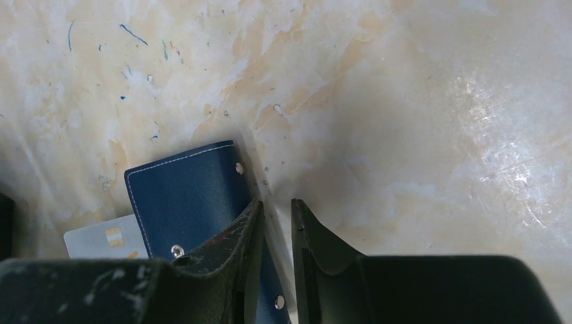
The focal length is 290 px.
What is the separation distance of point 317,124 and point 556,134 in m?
0.095

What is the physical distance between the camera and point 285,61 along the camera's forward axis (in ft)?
0.471

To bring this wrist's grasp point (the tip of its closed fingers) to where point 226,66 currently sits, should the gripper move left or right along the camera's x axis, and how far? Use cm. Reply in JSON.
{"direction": "left", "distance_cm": 2.8}

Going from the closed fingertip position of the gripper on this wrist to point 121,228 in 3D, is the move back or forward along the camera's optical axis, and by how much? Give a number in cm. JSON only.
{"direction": "forward", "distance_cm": 2.5}

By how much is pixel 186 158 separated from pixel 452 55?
0.432ft

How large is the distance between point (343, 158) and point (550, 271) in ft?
0.314

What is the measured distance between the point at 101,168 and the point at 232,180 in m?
0.112

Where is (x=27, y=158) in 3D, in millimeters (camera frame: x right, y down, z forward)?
(-204, -4, 228)

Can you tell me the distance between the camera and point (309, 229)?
0.103 meters

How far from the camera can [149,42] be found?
0.170 meters

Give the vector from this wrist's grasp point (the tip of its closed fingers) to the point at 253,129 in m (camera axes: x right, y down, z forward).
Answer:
(-0.014, -0.039, 0.006)

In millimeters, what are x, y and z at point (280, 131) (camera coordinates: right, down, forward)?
(-3, -17, 150)

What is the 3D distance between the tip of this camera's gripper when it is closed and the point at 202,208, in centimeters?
4.0

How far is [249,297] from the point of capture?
0.349ft

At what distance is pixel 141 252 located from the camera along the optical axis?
0.579 ft

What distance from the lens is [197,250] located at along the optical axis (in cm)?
8.3

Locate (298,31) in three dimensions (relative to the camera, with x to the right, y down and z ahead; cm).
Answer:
(0.6, -6.3, 13.9)

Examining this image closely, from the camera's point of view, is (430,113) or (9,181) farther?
(9,181)

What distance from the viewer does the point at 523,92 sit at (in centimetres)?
11.2

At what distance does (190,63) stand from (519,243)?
0.592 feet

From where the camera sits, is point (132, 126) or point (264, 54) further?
point (132, 126)

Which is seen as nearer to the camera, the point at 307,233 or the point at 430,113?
the point at 307,233

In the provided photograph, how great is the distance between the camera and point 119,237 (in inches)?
6.87

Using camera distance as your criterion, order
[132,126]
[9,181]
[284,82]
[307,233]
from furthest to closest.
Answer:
[9,181]
[132,126]
[284,82]
[307,233]

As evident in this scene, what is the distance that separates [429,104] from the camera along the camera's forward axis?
124 mm

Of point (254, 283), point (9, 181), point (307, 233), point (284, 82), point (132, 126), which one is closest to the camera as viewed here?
point (307, 233)
